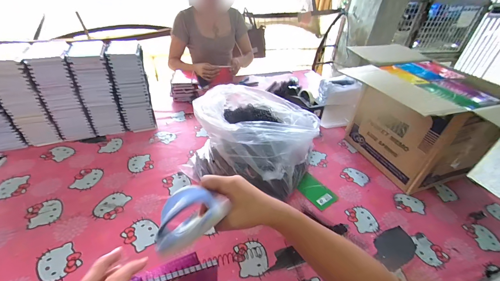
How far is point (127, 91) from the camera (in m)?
0.778
